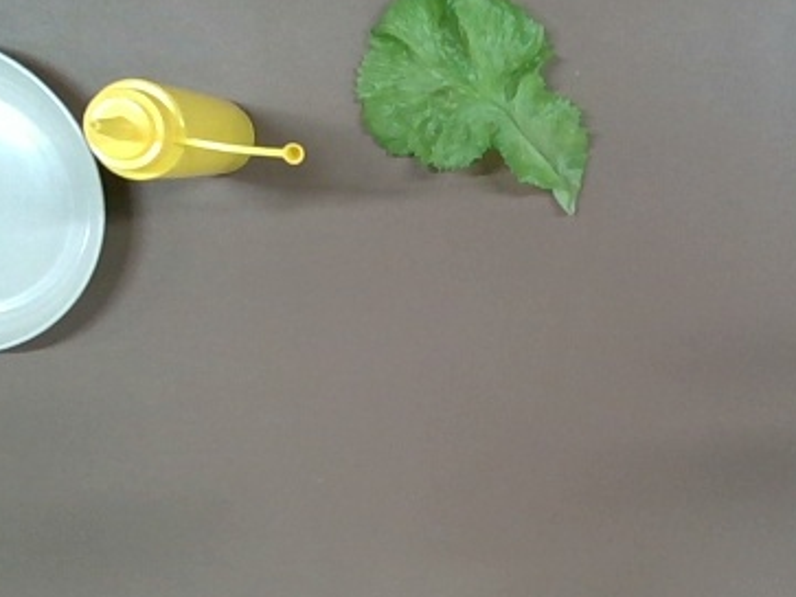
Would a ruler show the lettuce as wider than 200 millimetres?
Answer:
No.
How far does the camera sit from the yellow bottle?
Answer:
397 millimetres.
